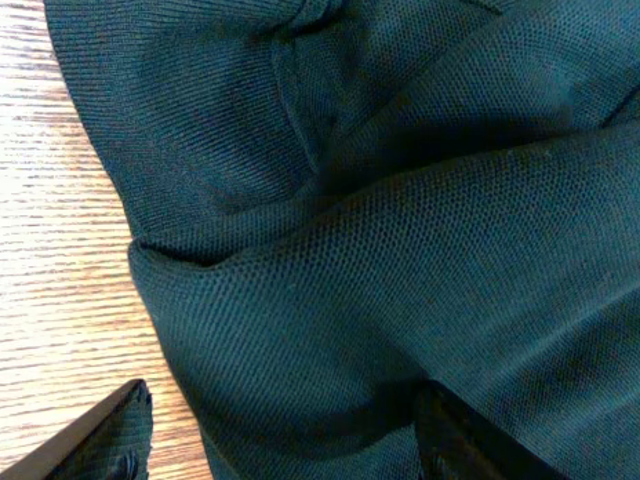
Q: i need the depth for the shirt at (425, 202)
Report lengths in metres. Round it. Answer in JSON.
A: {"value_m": 0.08}
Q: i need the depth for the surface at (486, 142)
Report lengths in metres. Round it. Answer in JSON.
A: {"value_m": 0.10}
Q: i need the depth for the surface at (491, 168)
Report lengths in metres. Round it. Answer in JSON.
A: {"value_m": 0.08}
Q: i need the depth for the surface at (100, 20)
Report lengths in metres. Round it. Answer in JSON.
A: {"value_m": 0.10}
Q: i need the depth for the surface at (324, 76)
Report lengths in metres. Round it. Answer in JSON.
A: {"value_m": 0.13}
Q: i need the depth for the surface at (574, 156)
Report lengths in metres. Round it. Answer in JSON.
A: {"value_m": 0.09}
